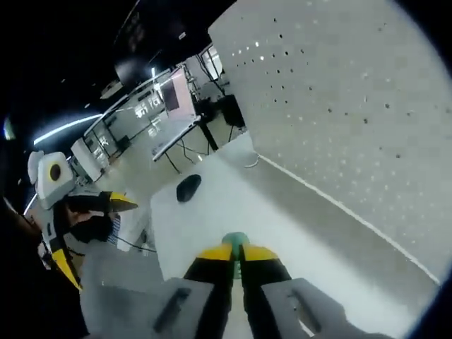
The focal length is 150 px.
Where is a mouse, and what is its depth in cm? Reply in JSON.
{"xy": [186, 190], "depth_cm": 41.1}
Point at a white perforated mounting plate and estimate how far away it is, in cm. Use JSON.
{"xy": [341, 86], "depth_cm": 11.4}
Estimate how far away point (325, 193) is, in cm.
25.8
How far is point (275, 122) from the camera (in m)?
0.27
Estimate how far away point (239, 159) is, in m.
0.47
